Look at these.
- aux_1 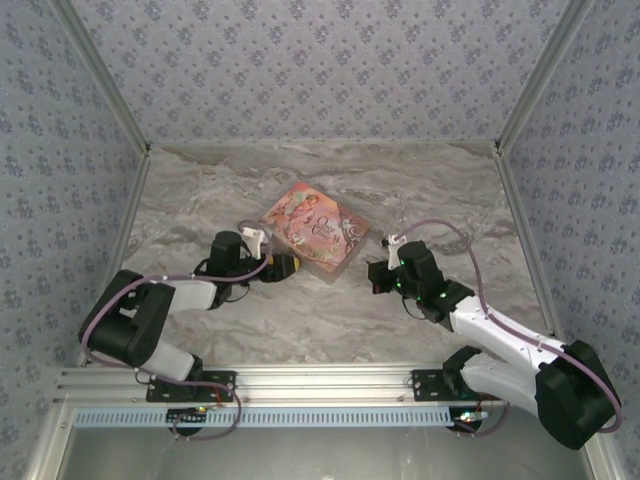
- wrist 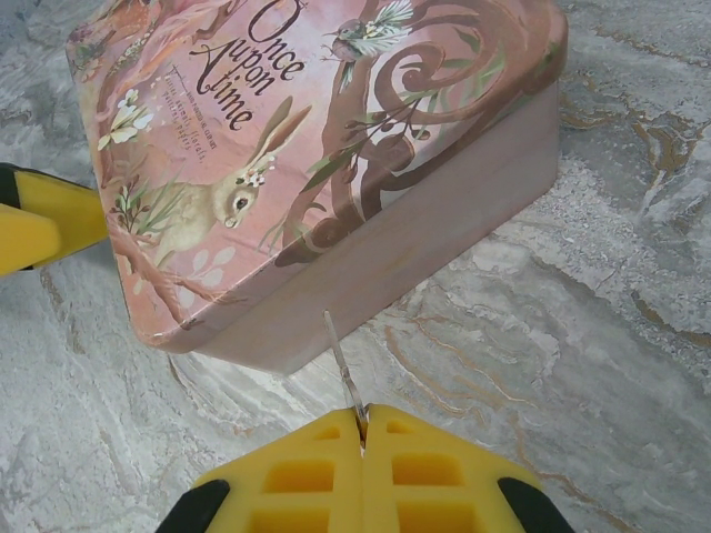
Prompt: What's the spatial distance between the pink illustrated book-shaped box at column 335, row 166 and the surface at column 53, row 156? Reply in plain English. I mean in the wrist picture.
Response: Taking depth into account, the pink illustrated book-shaped box at column 335, row 166 and the surface at column 53, row 156 are 38.3 cm apart.

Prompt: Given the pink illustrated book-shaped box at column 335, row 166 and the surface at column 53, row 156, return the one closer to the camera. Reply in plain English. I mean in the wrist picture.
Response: The pink illustrated book-shaped box at column 335, row 166 and the surface at column 53, row 156 differ in depth, and the closer of them is the pink illustrated book-shaped box at column 335, row 166.

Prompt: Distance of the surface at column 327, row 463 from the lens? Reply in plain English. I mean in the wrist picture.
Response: Along the camera's viewing axis, the surface at column 327, row 463 is 7.1 cm out.

